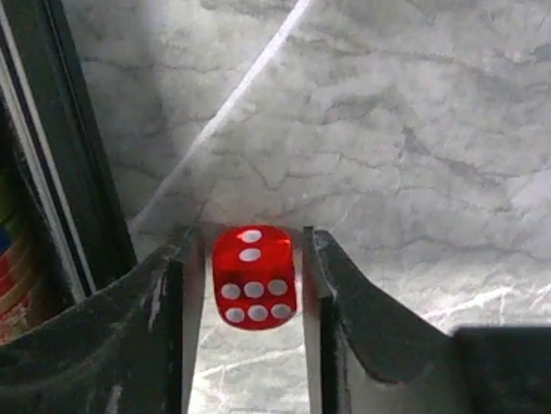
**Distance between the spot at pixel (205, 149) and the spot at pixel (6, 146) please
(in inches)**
1.7 in

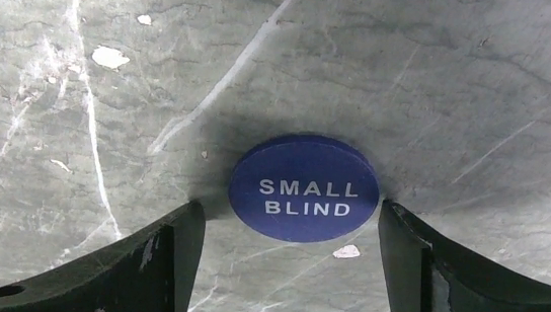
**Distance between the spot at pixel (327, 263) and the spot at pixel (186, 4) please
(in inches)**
4.4 in

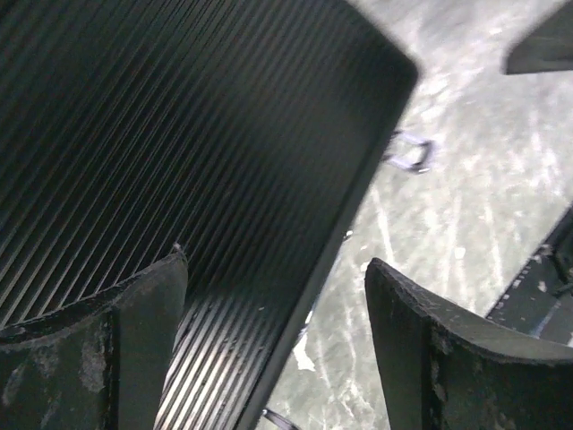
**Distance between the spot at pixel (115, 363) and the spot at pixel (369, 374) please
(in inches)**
10.5 in

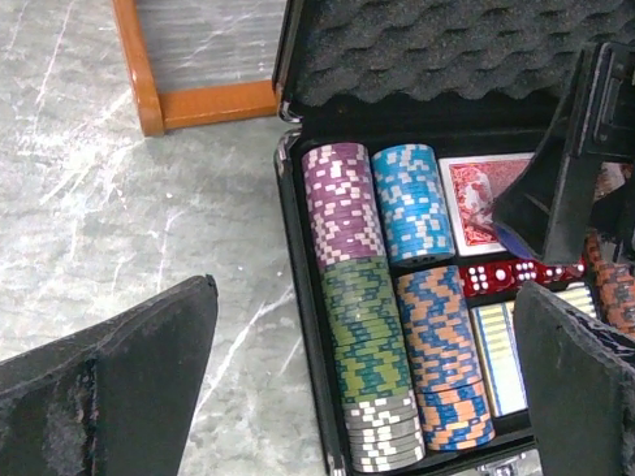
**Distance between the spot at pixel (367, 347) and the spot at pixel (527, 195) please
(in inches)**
4.5 in

